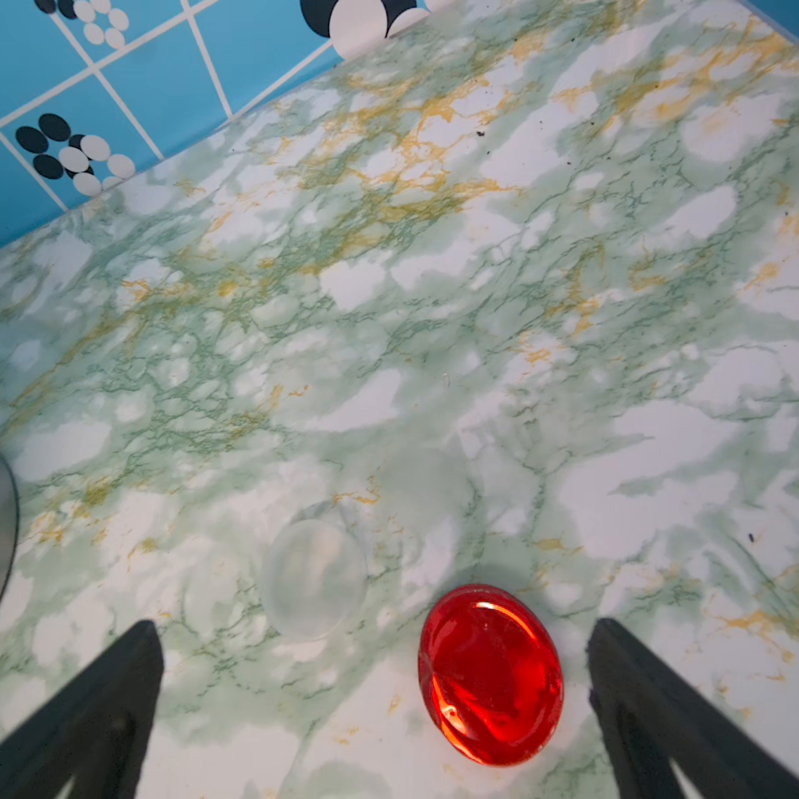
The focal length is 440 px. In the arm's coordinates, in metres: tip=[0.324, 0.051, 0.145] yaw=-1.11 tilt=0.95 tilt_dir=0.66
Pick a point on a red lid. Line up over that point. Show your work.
Red lid: pixel (490, 675)
Spot straight below the gripper: (438, 636)
Gap right in the image ≈ 0.020 m
Gap up in the image ≈ -0.013 m
Image right, in the arm's axes = (cos(yaw), sin(yaw)) = (cos(-1.11), sin(-1.11)) = (0.445, -0.896)
Image up, in the arm's axes = (-sin(yaw), cos(yaw)) = (0.896, 0.445)
Move = gap right · image right + gap up · image up = 0.020 · (0.445, -0.896) + (-0.013) · (0.896, 0.445) = (-0.003, -0.024) m
New position = tip + move = (0.324, 0.051) + (-0.003, -0.024) = (0.321, 0.027) m
Length of the move = √((-0.003)² + (-0.024)²) = 0.024 m
Lined up before the move (within 0.02 m)? 0.024 ≥ 0.02, so no
